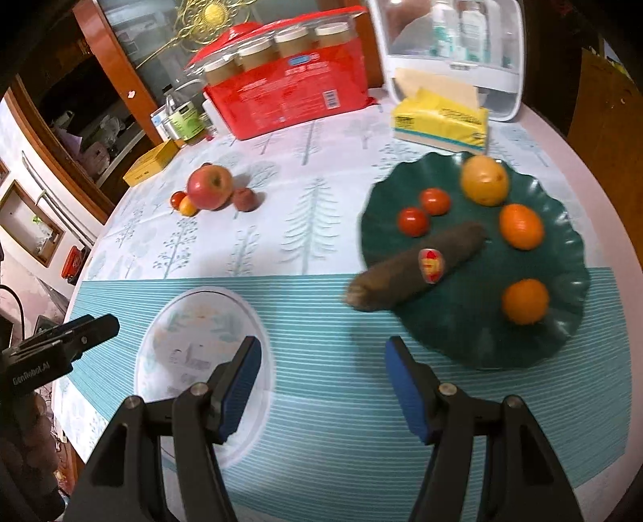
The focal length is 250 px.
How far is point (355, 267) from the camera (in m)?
0.227
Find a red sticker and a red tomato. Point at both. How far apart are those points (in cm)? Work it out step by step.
Red sticker: at (432, 262), depth ≈ 16.7 cm
Red tomato: at (412, 220), depth ≈ 20.5 cm
Difference across the image ≈ 4.0 cm
Depth difference = 20.5 - 16.7 = 3.8 cm
Straight-line distance = √(difference across the image² + depth difference²) = √(4.0² + 3.8²) = 5.5 cm
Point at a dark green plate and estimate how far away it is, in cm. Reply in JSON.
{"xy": [458, 319], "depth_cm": 17.0}
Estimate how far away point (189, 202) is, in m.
0.326
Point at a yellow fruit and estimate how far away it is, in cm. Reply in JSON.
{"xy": [483, 178], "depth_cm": 18.9}
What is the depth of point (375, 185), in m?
0.232
